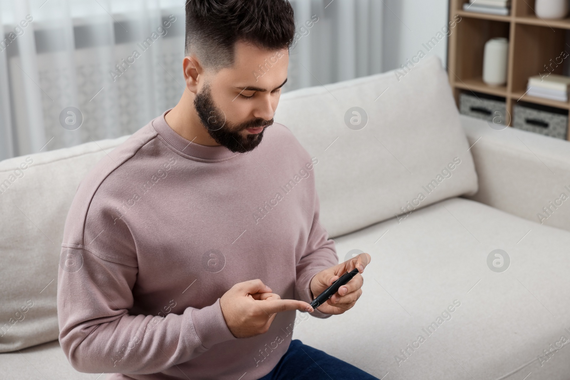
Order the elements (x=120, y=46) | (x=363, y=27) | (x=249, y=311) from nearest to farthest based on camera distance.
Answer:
(x=249, y=311)
(x=120, y=46)
(x=363, y=27)

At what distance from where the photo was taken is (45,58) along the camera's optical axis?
227 cm

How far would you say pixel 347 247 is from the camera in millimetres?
1780

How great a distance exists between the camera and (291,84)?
2.98 metres

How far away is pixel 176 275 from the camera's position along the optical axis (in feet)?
3.34

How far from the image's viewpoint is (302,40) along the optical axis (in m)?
2.91

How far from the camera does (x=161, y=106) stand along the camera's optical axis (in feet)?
8.56

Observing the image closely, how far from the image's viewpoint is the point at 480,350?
1.38m

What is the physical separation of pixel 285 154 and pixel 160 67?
1501 millimetres

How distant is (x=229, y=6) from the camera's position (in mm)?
942

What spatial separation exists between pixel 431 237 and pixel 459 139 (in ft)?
1.34

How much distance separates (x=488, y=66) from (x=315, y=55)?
0.88 meters

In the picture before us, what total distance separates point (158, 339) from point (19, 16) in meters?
1.65

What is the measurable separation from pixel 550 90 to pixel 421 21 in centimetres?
85

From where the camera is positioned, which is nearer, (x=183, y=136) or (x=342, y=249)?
(x=183, y=136)

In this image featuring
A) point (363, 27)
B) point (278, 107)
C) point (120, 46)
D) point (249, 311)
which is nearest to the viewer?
point (249, 311)

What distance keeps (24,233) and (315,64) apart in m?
2.02

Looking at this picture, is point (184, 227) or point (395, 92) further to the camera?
point (395, 92)

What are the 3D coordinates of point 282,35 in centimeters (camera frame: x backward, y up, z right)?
(-97, 26, 0)

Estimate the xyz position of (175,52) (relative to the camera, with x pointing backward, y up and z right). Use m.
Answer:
(-2.58, 0.62, -0.49)

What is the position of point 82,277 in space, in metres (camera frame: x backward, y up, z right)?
(-0.94, -0.14, -0.34)

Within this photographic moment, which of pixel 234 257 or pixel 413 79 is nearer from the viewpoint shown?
pixel 234 257

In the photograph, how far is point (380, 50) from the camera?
319 cm
